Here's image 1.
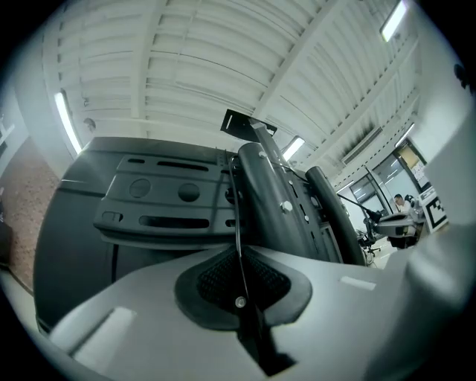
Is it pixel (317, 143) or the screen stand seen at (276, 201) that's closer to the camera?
Closer: the screen stand seen at (276, 201)
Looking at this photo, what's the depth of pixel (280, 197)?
Looks like 13.0 cm.
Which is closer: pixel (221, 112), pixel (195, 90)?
Pixel (195, 90) is the nearer one.
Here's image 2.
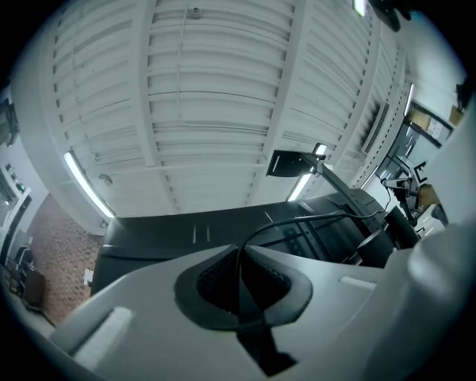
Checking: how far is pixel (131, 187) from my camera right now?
Its depth is about 136.6 cm.
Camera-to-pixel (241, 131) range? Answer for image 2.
The camera is 130.6 cm from pixel (241, 131).
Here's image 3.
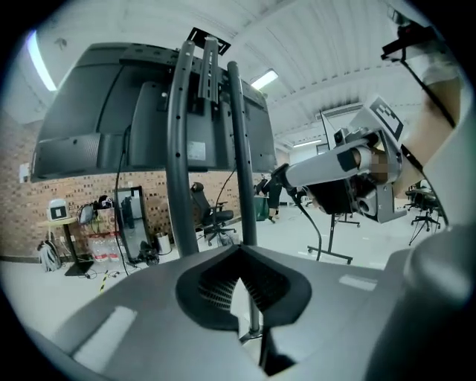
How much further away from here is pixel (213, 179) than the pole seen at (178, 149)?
Roughly 225.2 cm farther from the camera.
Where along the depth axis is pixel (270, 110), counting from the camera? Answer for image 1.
135.6 cm.
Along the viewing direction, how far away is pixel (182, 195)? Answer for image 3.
Maybe 22.3 cm.
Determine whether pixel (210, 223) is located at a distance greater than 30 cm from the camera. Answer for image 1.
no
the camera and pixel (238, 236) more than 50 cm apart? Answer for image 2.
no
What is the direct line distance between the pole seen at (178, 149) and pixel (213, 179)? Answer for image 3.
Somewhere around 229.4 cm.
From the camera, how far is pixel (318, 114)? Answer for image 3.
228.7 cm or so.
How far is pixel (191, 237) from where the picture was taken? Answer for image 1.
Approximately 11.8 cm.
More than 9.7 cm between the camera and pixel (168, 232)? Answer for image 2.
yes
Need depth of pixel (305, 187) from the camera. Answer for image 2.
Roughly 257.0 cm.
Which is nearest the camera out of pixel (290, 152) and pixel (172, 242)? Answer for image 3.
Pixel (172, 242) is closer to the camera.
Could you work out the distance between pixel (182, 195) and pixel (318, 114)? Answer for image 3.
About 371.8 cm apart.
